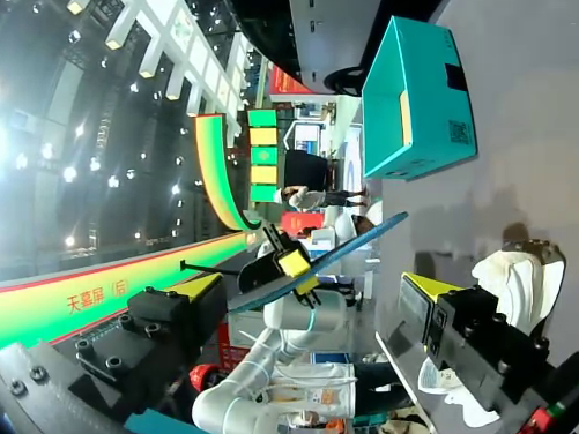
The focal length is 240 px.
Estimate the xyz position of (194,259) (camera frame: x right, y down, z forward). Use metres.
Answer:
(-3.054, 1.396, 7.430)

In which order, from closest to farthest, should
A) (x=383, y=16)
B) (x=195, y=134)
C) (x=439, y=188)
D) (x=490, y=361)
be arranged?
(x=490, y=361), (x=439, y=188), (x=383, y=16), (x=195, y=134)

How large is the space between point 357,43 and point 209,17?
6589 mm

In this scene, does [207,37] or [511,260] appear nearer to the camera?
[511,260]

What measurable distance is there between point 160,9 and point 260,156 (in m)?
5.42

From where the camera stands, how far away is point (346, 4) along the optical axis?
4.747 feet

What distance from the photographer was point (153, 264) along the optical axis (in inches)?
234.27

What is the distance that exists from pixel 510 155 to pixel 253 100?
8257 millimetres

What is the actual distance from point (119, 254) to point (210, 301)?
6616 millimetres

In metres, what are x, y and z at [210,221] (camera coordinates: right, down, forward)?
(-2.715, 0.174, 8.187)

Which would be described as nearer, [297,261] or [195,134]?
[297,261]

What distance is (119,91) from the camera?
4213 millimetres

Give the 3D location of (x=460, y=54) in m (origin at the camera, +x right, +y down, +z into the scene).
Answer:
(0.340, -0.320, 0.321)

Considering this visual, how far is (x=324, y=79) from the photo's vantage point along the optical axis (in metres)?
3.15

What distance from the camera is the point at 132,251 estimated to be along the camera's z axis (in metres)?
5.46

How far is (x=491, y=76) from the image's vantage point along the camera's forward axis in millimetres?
248

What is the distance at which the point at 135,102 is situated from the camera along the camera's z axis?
4772 millimetres

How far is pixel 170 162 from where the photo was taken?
6.38m

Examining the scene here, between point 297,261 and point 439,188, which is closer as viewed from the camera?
point 297,261

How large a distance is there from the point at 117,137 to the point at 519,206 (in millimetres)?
6451

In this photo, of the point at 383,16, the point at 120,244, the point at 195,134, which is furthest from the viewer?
the point at 195,134

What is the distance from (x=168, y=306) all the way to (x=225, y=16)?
9.16 meters

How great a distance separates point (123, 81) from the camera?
419.7cm
